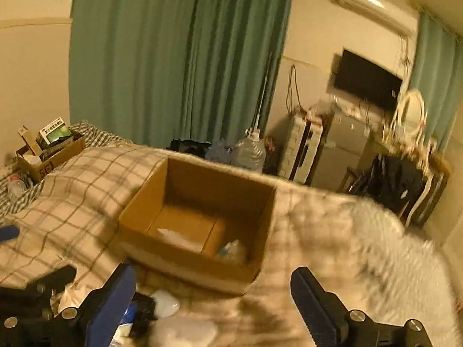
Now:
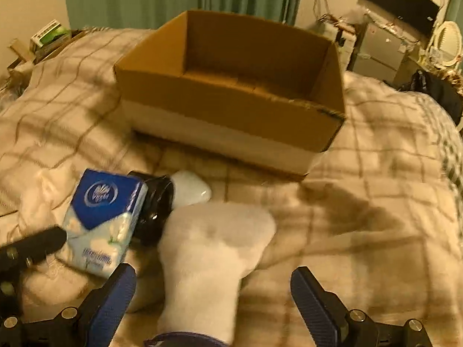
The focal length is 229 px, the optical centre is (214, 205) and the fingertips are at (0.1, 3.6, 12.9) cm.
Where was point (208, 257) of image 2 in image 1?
out of view
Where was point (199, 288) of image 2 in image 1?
out of view
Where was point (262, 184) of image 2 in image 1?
[212, 301]
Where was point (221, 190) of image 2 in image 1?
[186, 303]
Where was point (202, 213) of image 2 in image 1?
[174, 324]
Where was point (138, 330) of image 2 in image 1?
out of view
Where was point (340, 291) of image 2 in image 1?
out of view
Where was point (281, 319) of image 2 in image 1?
out of view
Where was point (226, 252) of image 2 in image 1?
[186, 345]
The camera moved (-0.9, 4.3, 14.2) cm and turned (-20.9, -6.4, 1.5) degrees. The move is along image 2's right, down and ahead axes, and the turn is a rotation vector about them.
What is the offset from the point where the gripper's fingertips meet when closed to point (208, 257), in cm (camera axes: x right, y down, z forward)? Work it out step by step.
In image 1: out of view, so can't triangulate
Depth ≈ 13.9 cm
Right of the camera = (x − centre x) × depth / focal length = (208 − 214) × 13.9 / 229 = -0.4 cm
Down from the camera = (y − centre y) × depth / focal length = (257 − 205) × 13.9 / 229 = 3.2 cm
From the fingertips = (right, down, depth) − fingertips = (-0.4, 3.2, 13.9) − (0.1, 3.6, 12.9) = (-0.5, -0.4, 1.0) cm
Between the fingers? maybe
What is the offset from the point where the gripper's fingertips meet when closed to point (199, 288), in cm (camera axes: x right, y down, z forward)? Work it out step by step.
In image 1: out of view, so can't triangulate
Depth ≈ 12.6 cm
Right of the camera ≈ -0.9 cm
Down from the camera ≈ 4.8 cm
From the fingertips = (right, down, depth) − fingertips = (-0.9, 4.8, 12.6) − (0.1, 3.6, 12.9) = (-1.0, 1.2, -0.3) cm
Between the fingers? maybe
